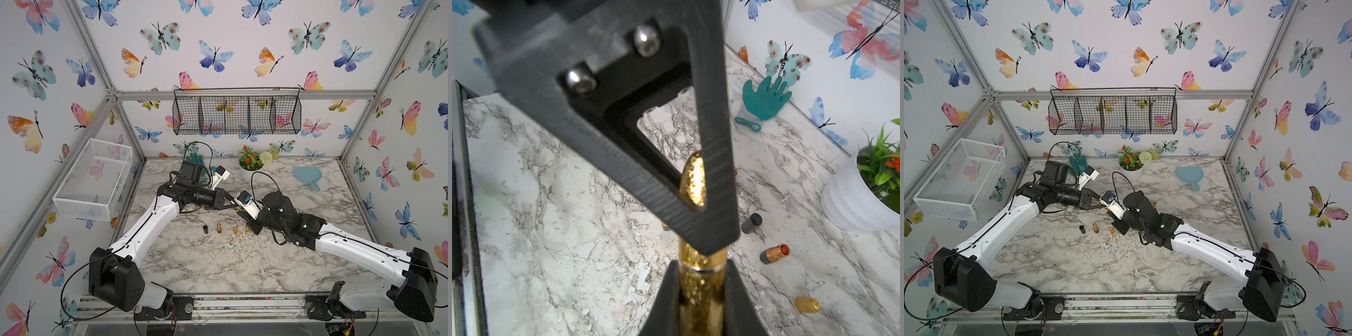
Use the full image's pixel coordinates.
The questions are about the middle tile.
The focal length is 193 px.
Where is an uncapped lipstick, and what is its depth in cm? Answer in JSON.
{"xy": [774, 254], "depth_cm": 28.0}
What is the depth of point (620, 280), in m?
0.277
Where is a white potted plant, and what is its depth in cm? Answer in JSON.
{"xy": [866, 200], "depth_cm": 29.0}
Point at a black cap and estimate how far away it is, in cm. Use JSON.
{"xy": [751, 223], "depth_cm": 30.8}
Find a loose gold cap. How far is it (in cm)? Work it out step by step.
Position in the image: (807, 305)
Edge pixels: (795, 305), (820, 305)
Size in the image = 820 - 795 = 25 px
Physical size ≈ 3.7 cm
Depth = focal length * physical size / size in the image = 193 * 3.7 / 25 = 28.6 cm
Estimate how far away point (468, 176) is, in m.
0.321
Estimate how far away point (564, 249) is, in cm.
28.8
